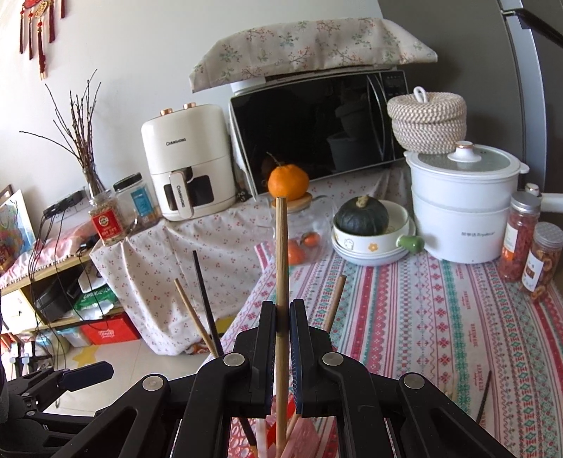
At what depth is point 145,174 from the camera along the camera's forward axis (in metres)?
0.763

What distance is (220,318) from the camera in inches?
27.63

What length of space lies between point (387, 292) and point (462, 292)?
136 mm

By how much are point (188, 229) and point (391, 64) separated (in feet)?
2.284

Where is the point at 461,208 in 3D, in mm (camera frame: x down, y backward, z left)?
(-47, -351, -293)

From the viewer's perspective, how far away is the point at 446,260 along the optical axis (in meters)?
0.432

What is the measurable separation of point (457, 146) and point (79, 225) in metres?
1.191

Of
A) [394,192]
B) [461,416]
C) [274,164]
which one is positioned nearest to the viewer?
[461,416]

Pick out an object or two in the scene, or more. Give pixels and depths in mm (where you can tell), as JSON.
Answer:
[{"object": "wooden chopstick", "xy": [281, 253]}, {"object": "holder", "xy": [302, 437], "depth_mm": 174}]

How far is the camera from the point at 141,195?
661mm

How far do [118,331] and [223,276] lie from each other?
554 millimetres

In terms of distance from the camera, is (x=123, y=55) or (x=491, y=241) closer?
(x=491, y=241)

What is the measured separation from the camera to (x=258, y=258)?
0.741 m

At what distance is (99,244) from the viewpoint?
66.4 cm

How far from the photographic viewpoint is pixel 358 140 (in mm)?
621

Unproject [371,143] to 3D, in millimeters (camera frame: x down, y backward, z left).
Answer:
(-246, -628, -233)

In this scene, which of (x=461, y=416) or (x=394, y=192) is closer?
(x=461, y=416)

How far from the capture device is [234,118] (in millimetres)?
538
